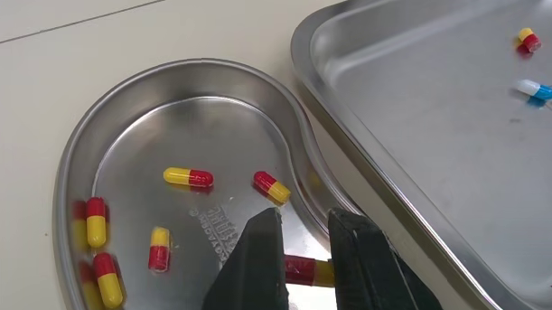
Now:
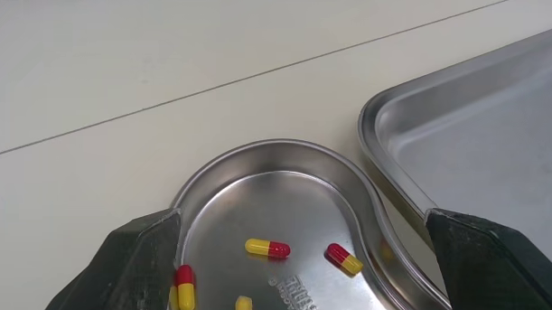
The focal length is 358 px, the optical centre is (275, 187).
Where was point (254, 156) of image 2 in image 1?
[173, 78]
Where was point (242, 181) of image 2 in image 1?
[164, 107]
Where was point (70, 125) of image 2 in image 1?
out of view
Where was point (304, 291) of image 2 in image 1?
[228, 221]
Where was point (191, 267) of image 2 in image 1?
[104, 200]
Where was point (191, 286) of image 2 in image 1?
[102, 218]
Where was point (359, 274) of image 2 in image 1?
[287, 202]
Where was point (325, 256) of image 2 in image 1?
[252, 184]
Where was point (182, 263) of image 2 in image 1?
[93, 195]
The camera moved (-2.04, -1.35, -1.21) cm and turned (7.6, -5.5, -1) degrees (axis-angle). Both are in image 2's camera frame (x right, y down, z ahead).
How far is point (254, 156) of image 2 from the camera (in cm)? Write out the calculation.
Match in image 1: (173, 78)
Lens distortion: small
Without the rotation = (173, 78) rotated by (-7.6, 5.5, 1) degrees = (213, 129)
Disparity in x = 213 - 254 = -41 px
Pixels from centre = 213 - 275 = -62 px
Depth = (focal length × move right - pixels from centre × move ahead) / disparity = (358 × (-2.04) - (-62) × (-1.21)) / (-41) = (-730.32 - 75.02) / (-41) = -805.34 / (-41) = 19.6 cm
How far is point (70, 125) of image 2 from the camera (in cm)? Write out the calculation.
Match in image 1: out of view, so can't triangulate
Depth ≈ 24.2 cm
